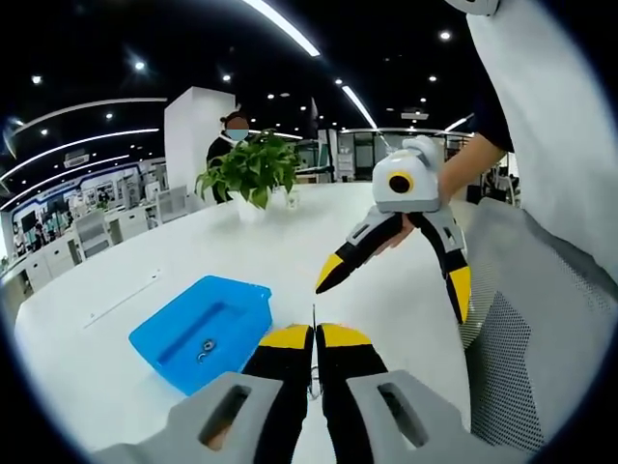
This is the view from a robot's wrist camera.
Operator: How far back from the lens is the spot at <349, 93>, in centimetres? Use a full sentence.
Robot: The spot at <349, 93> has a depth from the camera of 363 cm.
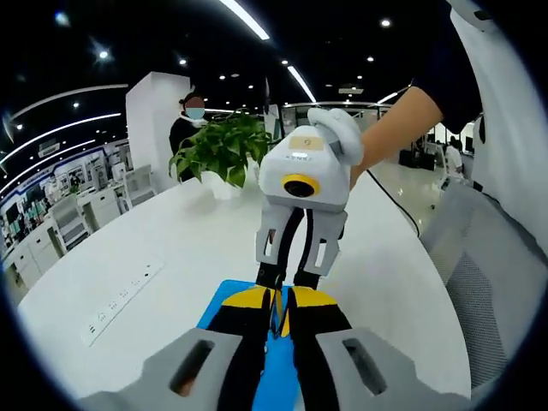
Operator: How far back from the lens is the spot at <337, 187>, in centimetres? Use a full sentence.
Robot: The spot at <337, 187> has a depth from the camera of 13 cm.
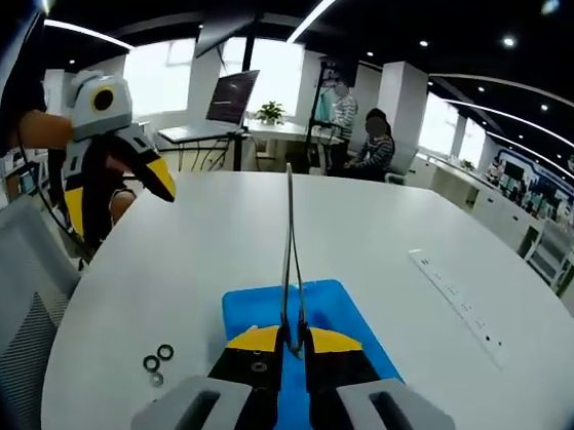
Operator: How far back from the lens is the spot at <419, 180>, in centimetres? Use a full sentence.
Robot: The spot at <419, 180> has a depth from the camera of 270 cm.
